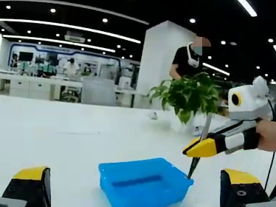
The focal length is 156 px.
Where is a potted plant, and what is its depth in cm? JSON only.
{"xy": [192, 95], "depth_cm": 73.0}
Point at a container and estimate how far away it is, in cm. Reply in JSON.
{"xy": [139, 188], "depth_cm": 30.2}
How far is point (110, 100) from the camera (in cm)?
197.9
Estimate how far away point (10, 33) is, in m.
4.320
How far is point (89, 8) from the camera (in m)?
3.496
